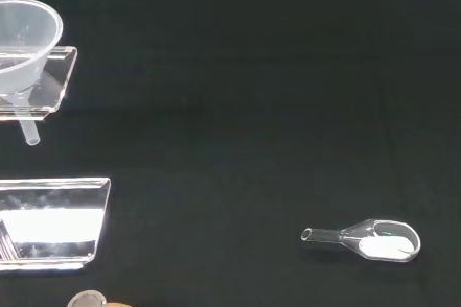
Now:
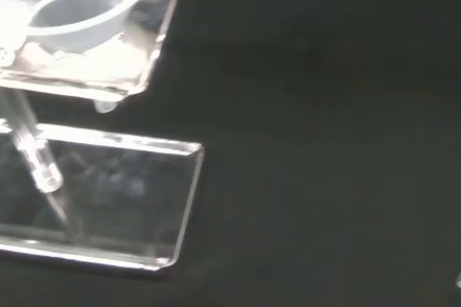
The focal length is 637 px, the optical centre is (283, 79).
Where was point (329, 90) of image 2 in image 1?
[204, 130]
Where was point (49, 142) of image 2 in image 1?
out of view
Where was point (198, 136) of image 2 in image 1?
[106, 173]
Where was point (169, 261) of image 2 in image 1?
[89, 259]
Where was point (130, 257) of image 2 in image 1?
[59, 262]
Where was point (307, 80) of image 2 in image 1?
[187, 126]
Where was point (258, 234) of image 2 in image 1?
[156, 232]
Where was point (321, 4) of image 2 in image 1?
[194, 73]
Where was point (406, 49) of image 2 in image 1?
[259, 96]
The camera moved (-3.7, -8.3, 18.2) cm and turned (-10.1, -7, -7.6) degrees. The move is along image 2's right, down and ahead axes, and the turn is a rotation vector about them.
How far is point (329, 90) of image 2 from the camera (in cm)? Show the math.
Match in image 1: (204, 130)
Lens distortion: small
Without the rotation = (204, 130) rotated by (10.1, 7, 7.6) degrees = (284, 12)
Disparity in y = 12 - 90 = -78 px
Pixels from centre = 12 - 79 = -67 px
Depth = (focal length × move down - pixels from centre × move ahead) / disparity = (637 × (-8.3) - (-67) × 18.2) / (-78) = (-5287.1 - (-1219.4)) / (-78) = -4067.7 / (-78) = 52.1 cm
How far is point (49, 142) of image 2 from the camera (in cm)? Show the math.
Match in image 1: out of view, so can't triangulate
Depth ≈ 47.2 cm
